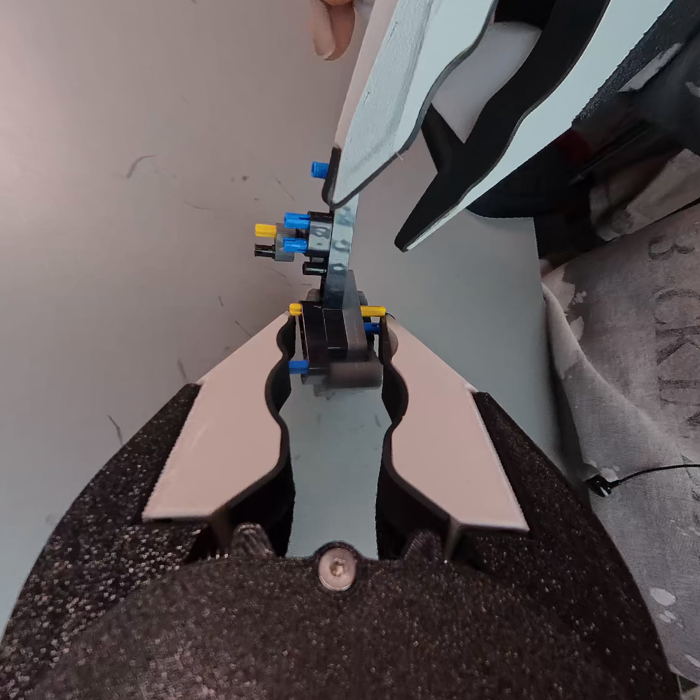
Input: Is the spot at [166, 116] nearer to the camera than the spot at [542, 161], or the other way round?
Output: The spot at [166, 116]
Input: Kindly provide the distance between the spot at [166, 116] and the spot at [245, 481].
Output: 19.8 cm
Input: is the spot at [685, 230] more distant from the lens than the spot at [36, 133]
Yes or no?
Output: Yes
Input: Could you estimate how far the spot at [196, 304] is from the camera?
Output: 15.8 cm
